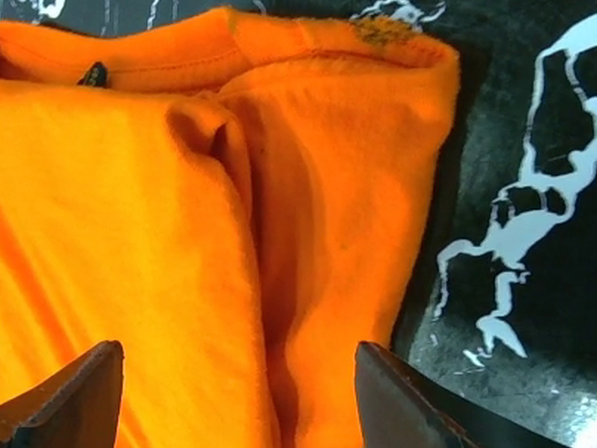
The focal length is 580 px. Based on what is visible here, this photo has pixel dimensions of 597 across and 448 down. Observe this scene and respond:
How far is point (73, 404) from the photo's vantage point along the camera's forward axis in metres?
0.098

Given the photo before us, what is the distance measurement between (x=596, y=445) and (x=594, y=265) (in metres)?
0.046

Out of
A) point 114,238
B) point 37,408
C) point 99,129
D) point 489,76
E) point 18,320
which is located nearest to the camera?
point 37,408

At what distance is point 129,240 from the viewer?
18.6cm

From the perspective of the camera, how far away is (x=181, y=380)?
189 mm

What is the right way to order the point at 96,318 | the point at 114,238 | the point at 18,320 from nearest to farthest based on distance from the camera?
the point at 114,238, the point at 96,318, the point at 18,320

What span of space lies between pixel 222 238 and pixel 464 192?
0.063m

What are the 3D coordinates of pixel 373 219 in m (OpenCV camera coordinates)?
(0.019, -0.001, 0.153)

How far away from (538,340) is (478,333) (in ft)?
0.049

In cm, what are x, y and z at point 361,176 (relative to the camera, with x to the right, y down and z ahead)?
(1.6, -1.2, 15.0)

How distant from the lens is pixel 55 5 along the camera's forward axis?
219 mm

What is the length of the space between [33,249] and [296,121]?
0.138m

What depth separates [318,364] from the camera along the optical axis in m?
0.174

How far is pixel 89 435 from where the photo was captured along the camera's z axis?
108mm

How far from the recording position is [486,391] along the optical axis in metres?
0.157

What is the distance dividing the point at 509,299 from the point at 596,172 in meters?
0.036

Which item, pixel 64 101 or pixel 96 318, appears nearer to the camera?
pixel 64 101

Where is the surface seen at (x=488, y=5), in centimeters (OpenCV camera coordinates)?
(4.2, -4.8, 13.6)

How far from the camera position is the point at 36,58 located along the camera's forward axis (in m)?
0.220

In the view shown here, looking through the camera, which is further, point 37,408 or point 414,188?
point 414,188

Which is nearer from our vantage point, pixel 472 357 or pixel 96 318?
pixel 472 357

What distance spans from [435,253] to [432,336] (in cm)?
2.4

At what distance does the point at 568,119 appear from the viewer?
132 mm
